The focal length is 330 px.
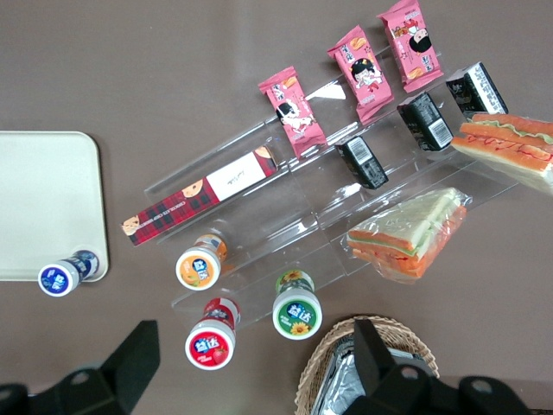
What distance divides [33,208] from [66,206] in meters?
0.060

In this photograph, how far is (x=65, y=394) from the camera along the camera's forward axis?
0.298ft

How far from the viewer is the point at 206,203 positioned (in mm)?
469

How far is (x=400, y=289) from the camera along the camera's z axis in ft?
1.982

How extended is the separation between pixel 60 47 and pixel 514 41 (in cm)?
73.4

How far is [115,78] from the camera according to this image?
1.795 feet

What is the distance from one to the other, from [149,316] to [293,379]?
298 millimetres

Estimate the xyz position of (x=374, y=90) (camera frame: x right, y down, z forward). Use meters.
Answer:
(0.136, -0.170, 0.480)

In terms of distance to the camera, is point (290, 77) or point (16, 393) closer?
point (16, 393)

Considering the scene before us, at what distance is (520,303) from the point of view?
1.982ft

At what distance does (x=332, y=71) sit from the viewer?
1.770 ft

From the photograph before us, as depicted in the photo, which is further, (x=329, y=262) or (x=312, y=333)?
(x=329, y=262)

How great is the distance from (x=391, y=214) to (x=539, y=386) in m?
0.543

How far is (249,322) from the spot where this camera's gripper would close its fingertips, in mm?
477

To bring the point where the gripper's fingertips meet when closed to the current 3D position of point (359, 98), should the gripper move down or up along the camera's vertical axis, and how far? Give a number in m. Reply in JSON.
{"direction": "up", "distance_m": 0.213}

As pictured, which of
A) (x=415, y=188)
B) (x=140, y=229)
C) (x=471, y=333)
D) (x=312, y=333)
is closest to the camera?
(x=312, y=333)

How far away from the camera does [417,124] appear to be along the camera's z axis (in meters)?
0.428

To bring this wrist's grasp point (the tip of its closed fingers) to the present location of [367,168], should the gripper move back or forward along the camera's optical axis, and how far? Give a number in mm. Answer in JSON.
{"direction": "forward", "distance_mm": 270}

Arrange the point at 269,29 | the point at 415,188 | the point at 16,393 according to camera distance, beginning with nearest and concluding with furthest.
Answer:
the point at 16,393 < the point at 269,29 < the point at 415,188

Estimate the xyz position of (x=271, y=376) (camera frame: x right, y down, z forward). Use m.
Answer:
(-0.016, 0.325, 0.639)

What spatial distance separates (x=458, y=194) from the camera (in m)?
0.416

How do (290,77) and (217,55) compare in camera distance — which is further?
(217,55)

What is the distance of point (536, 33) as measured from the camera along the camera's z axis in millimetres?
525

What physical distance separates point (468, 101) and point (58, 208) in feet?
2.203

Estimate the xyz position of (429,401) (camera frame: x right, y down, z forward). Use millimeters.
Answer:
(39, 51, 87)

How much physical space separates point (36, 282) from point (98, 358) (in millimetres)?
185

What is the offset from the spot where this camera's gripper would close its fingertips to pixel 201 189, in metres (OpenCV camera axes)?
(-0.100, -0.079, 0.310)
